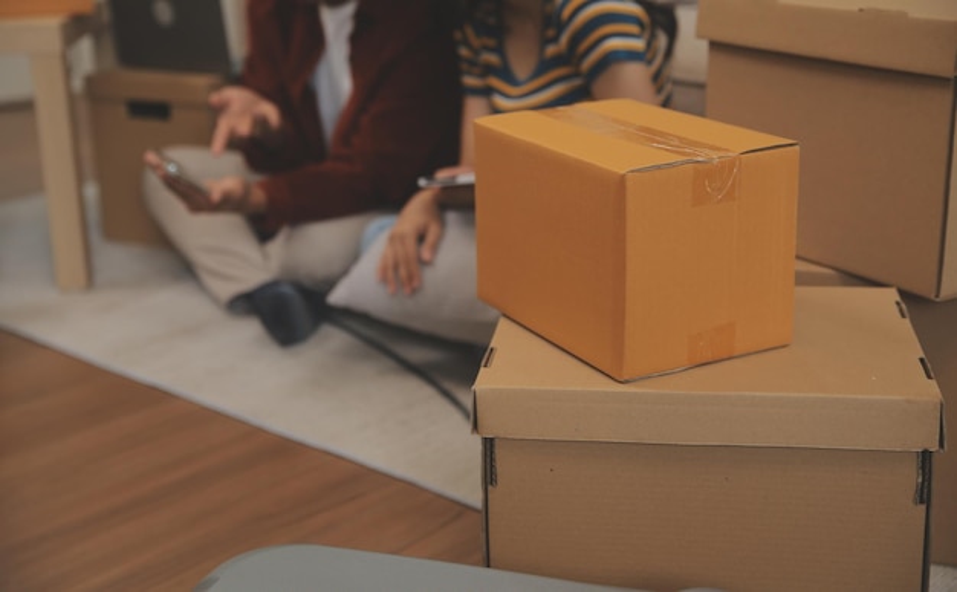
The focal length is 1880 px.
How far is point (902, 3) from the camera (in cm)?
188.9
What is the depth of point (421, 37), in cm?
277.0
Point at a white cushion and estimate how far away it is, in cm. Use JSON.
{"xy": [434, 294], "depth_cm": 249.5}
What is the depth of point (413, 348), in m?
2.702
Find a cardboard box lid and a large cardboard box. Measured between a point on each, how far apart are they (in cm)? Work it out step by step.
Cardboard box lid: pixel (734, 398), depth ≈ 174.8 cm
Large cardboard box: pixel (638, 234), depth ≈ 173.4 cm
Gap across the image ≈ 17.7 cm
Depth gap = 174.8 − 173.4 = 1.4 cm
Distance = √(gap across the image² + depth gap²) = √(17.7² + 1.4²) = 17.8 cm
